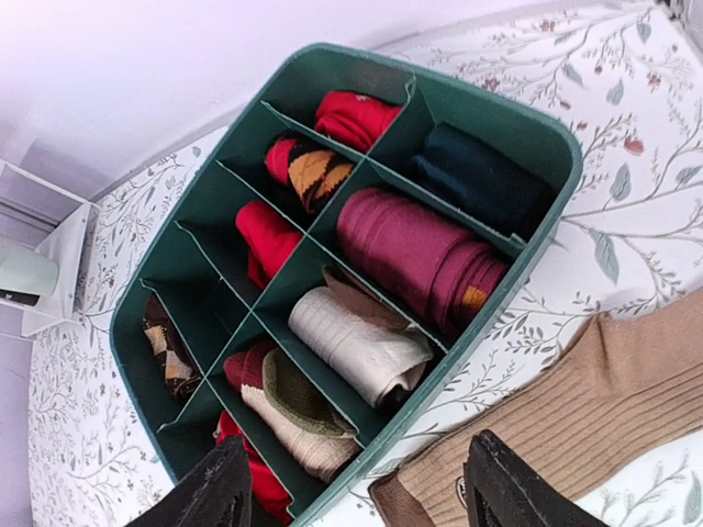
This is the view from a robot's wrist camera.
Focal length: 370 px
How far must I translate sideways so my jaws align with the fabric at (x=623, y=394), in mm? No need to be exact.
154 mm to the right

How far in the gripper's pointing direction does the fabric at (x=623, y=394) lie beyond the fingertips, in mm? No need to be exact.
around 55 mm

